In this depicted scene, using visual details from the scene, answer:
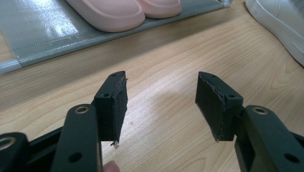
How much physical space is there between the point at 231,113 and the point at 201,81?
0.033m

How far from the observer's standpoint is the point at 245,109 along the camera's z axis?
7.2 centimetres

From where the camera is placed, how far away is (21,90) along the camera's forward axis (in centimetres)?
16.2

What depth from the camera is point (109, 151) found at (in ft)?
0.488

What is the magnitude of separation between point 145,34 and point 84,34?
93 millimetres

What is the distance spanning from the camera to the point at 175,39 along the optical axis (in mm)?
269

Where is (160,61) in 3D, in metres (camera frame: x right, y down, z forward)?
(0.013, -0.037, 0.232)

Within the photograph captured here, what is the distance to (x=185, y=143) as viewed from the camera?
170 millimetres

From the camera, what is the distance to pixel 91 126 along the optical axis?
0.064 m

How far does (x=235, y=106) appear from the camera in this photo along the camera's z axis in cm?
7.8

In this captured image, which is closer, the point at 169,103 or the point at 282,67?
the point at 169,103

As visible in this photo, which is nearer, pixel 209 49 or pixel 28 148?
pixel 28 148

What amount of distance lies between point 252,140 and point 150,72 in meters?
0.164

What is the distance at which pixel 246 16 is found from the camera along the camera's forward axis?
38.7cm

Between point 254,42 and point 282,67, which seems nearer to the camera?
point 282,67

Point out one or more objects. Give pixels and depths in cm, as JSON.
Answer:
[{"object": "slippers", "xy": [125, 11], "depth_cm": 22.6}]

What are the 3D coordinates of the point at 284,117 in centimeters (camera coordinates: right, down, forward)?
(19.2, 4.5, 22.4)

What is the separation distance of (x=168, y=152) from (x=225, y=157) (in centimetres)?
6.6
